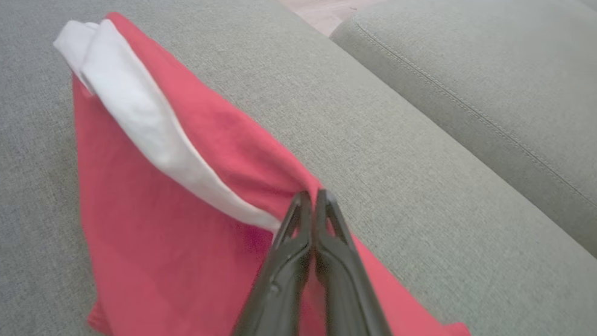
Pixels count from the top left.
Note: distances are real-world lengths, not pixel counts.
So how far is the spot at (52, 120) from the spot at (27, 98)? 3.2cm.
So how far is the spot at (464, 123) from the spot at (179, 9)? 39.5cm.
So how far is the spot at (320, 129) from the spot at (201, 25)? 17.3cm.
